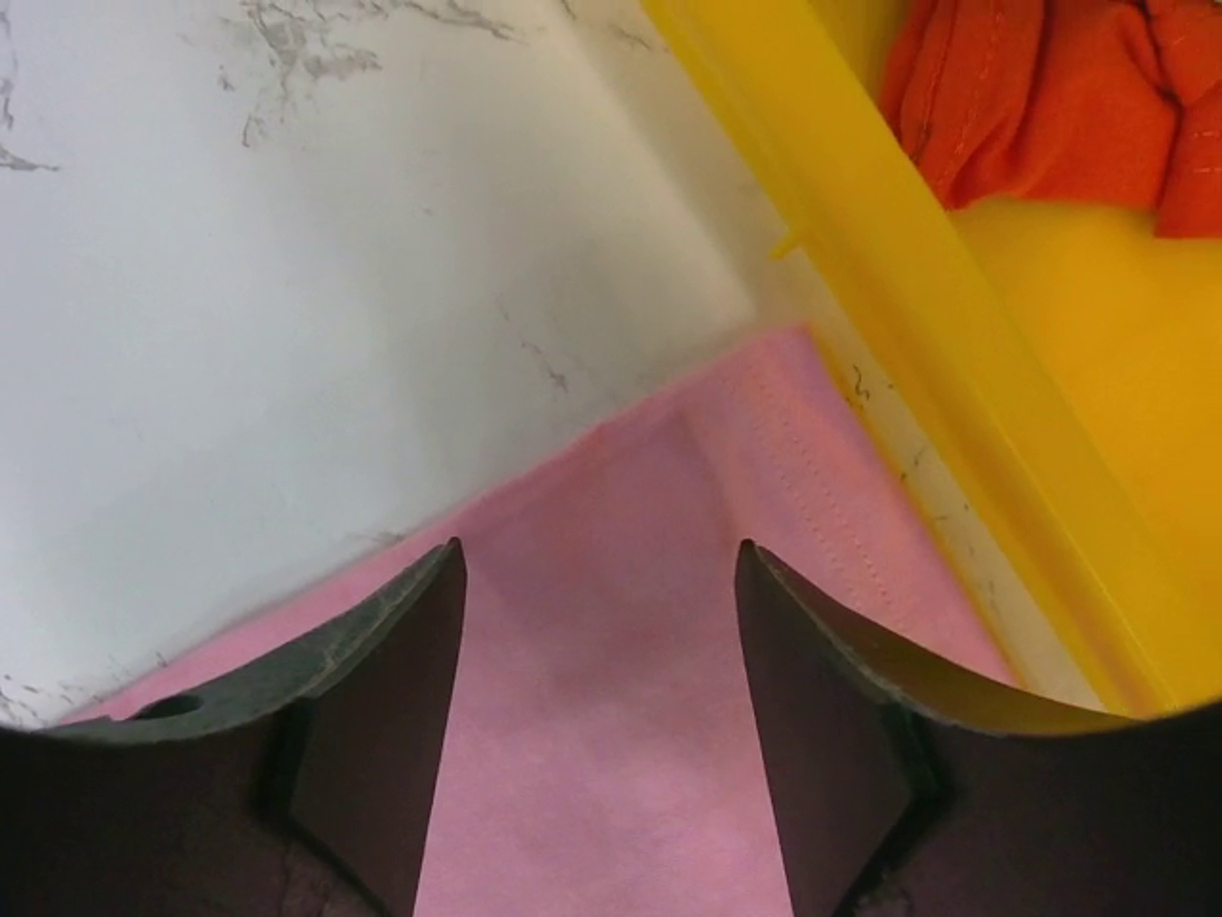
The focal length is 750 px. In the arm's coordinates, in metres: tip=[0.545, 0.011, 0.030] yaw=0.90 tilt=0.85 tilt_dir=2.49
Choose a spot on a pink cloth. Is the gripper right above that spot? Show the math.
Pink cloth: pixel (600, 784)
Going straight down, the gripper lands at: (599, 556)
Error right in the image ≈ -0.001 m
Error up in the image ≈ -0.050 m
Image right, in the arm's axes = (cos(yaw), sin(yaw)) = (cos(0.90), sin(0.90)) = (0.622, 0.783)
Image up, in the arm's axes = (-sin(yaw), cos(yaw)) = (-0.783, 0.622)
Move = error right × image right + error up × image up = -0.001 × (0.622, 0.783) + (-0.050) × (-0.783, 0.622) = (0.039, -0.032) m
Goal = tip + move = (0.545, 0.011) + (0.039, -0.032) = (0.584, -0.021) m
Length of the move = √(0.039² + (-0.032)²) = 0.050 m
Lined up (within 0.02 m)? 0.050 ≥ 0.02, so no
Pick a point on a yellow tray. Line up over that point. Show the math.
Yellow tray: pixel (1072, 362)
Going straight down, the gripper lands at: (599, 556)
Error right in the image ≈ 0.099 m
Error up in the image ≈ 0.041 m
Image right, in the arm's axes = (cos(yaw), sin(yaw)) = (cos(0.90), sin(0.90)) = (0.622, 0.783)
Image up, in the arm's axes = (-sin(yaw), cos(yaw)) = (-0.783, 0.622)
Move = error right × image right + error up × image up = 0.099 × (0.622, 0.783) + 0.041 × (-0.783, 0.622) = (0.029, 0.103) m
Goal = tip + move = (0.545, 0.011) + (0.029, 0.103) = (0.574, 0.114) m
Length of the move = √(0.029² + 0.103²) = 0.107 m
Already lined up (within 0.02 m)? 0.107 ≥ 0.02, so no
